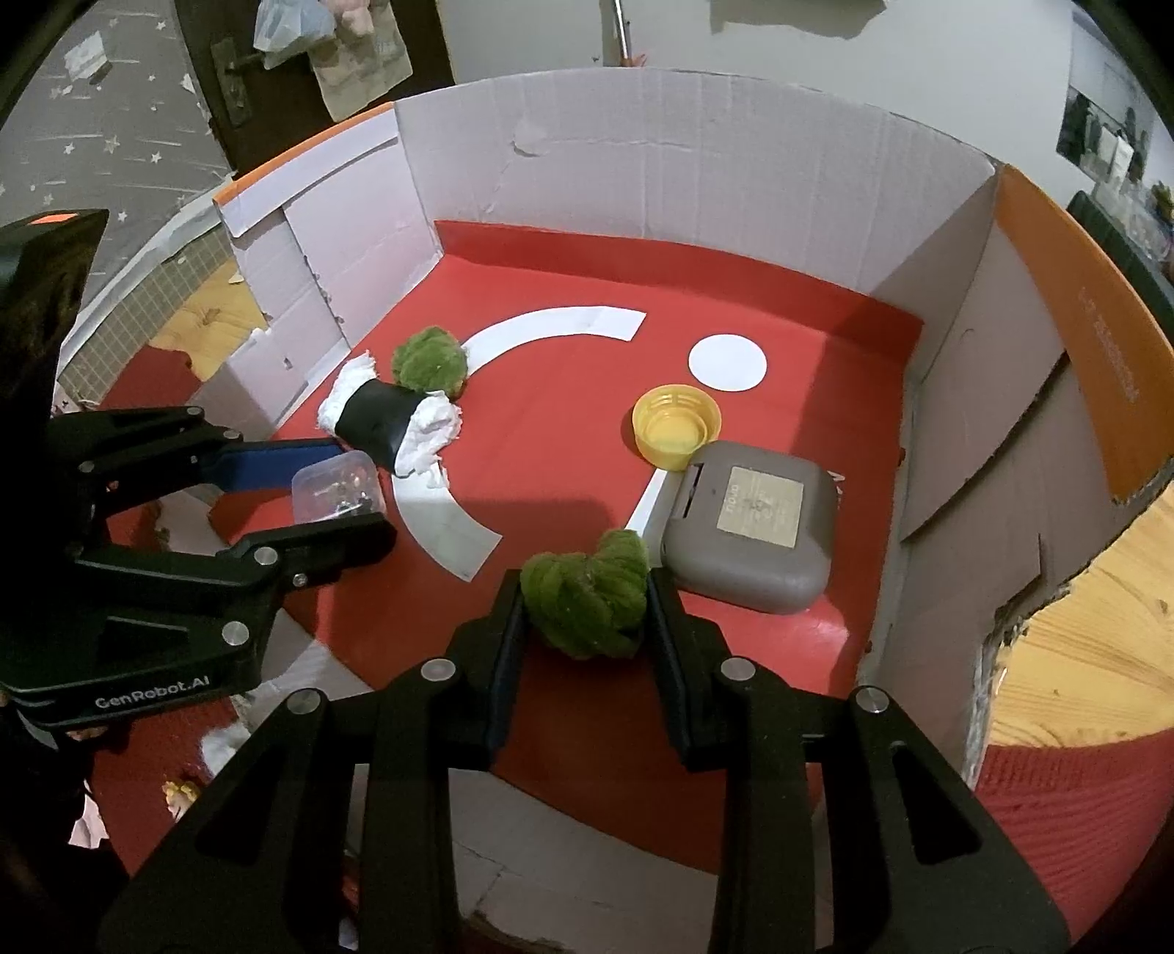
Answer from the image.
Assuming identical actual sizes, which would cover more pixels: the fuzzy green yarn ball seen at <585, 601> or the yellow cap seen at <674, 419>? the fuzzy green yarn ball
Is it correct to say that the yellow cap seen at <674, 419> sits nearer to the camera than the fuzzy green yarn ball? no
